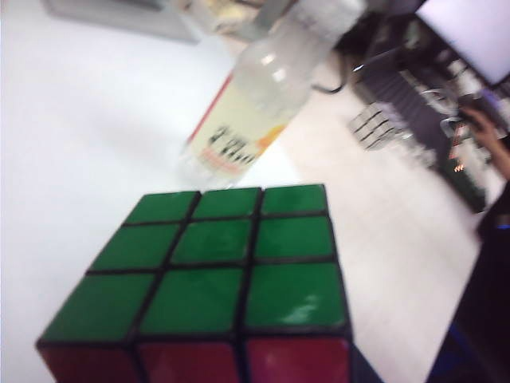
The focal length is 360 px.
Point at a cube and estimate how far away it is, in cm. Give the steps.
Position in the image: (215, 286)
Opposite edges: (78, 284), (343, 284)
Size in the image = 343 - 78 = 265 px
Real size ~ 5.6 cm
Depth = focal length * real size / size in the image = 360 * 5.6 / 265 = 7.6 cm
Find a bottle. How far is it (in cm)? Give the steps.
Position in the image: (266, 89)
Opposite edges: (236, 64), (301, 106)
Size in the image = sqrt((301 - 236)**2 + (106 - 64)**2) = 77 px
Real size ~ 5.9 cm
Depth = focal length * real size / size in the image = 360 * 5.9 / 77 = 27.6 cm
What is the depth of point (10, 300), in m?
0.205
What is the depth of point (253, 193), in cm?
10.5
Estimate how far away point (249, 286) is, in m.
0.070
